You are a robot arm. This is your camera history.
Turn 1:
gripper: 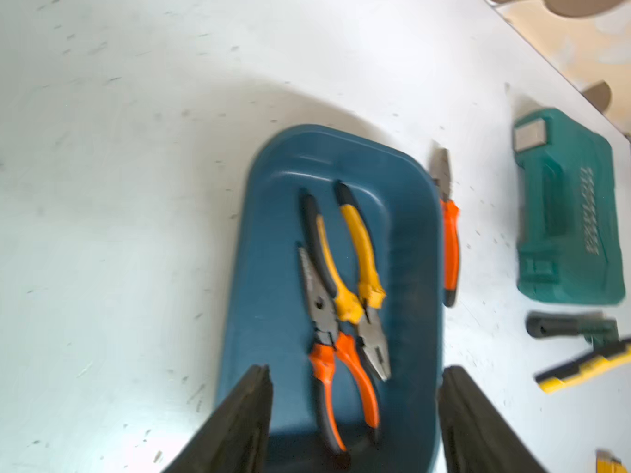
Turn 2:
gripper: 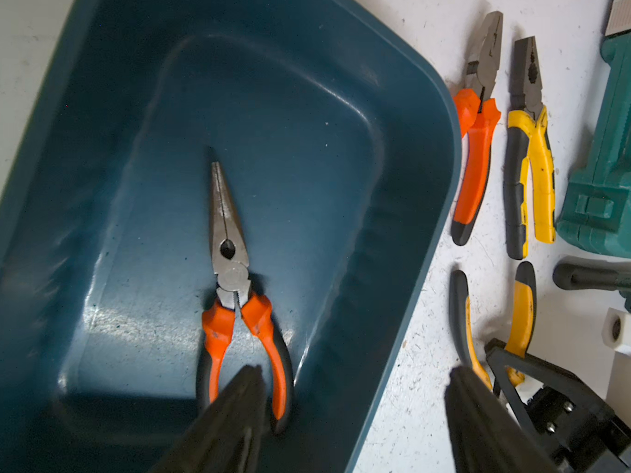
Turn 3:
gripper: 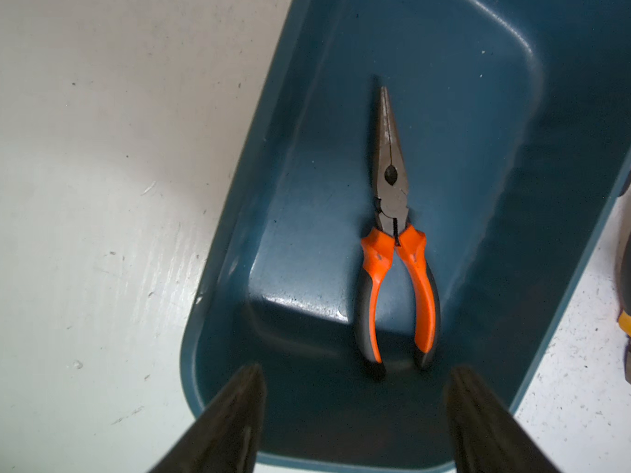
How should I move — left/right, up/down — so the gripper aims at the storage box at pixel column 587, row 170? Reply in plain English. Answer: Slide 12.2 cm to the right and 2.9 cm up.
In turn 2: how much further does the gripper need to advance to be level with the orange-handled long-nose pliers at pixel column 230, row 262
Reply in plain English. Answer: Approximately 7.7 cm.
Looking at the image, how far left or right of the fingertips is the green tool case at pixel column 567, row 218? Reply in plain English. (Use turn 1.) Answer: Roughly 27.2 cm to the right for the green tool case at pixel column 567, row 218.
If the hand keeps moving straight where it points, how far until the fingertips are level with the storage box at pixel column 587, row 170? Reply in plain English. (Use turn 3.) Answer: It's 9.3 cm.
